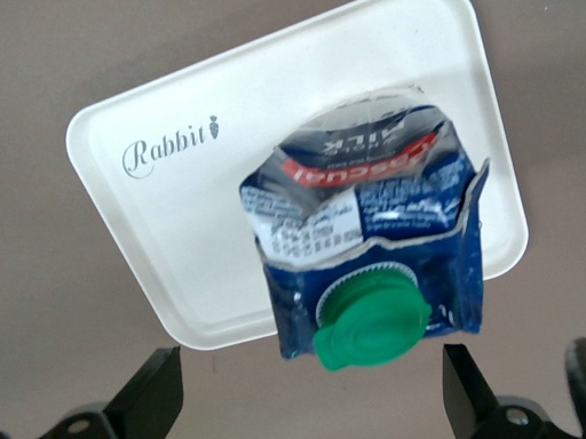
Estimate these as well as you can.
In this image, is the green cap narrower than 1 centimeter? No
Depth of the tray from the viewer? Report lengths in cm. Leave out the unit. 33.6
If I'm looking through this camera, how far away is the carton? Report lengths in cm. Leave out the unit. 11.9
Need depth of the green cap from the camera. Report lengths in cm. Leave out the unit. 12.0
